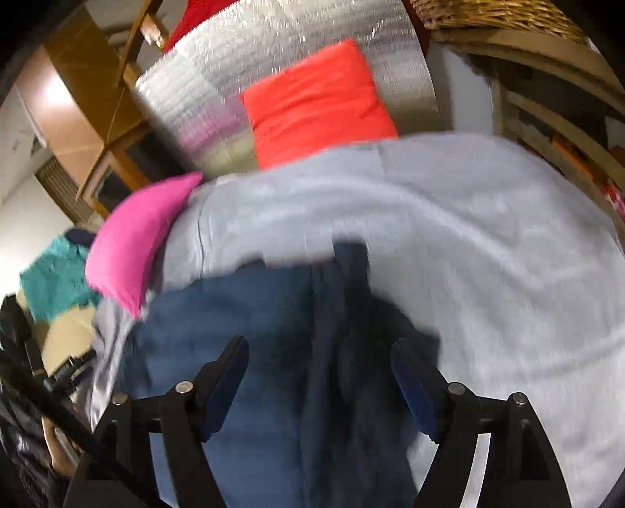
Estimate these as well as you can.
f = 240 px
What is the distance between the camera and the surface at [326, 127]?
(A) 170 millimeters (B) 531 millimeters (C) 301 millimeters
(B)
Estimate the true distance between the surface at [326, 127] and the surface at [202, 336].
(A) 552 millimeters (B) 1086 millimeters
(A)
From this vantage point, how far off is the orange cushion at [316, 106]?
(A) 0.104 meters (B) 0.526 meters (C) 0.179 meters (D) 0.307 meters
(B)
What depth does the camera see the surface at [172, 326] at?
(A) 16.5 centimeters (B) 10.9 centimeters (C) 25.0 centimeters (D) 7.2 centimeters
(C)
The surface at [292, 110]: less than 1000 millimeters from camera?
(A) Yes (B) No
(A)
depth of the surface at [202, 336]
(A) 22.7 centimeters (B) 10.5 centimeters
(A)
